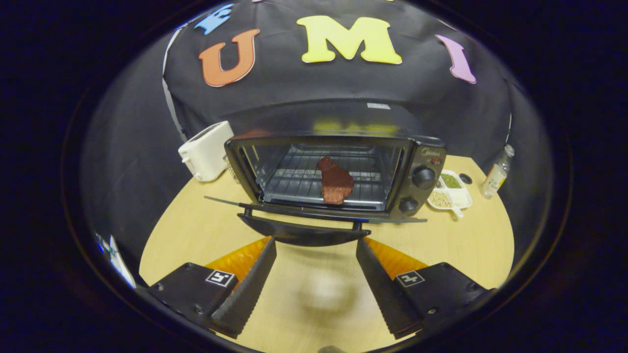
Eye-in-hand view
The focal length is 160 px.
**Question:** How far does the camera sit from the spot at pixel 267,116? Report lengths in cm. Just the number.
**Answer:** 55.8

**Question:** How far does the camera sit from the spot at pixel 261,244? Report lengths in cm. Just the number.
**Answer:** 12.5

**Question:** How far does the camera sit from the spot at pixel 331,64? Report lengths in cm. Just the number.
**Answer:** 41.2

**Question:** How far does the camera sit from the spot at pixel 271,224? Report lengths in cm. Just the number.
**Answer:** 14.3

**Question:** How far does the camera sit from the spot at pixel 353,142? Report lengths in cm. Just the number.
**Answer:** 19.4

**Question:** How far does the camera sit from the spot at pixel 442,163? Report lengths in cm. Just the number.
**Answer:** 17.4

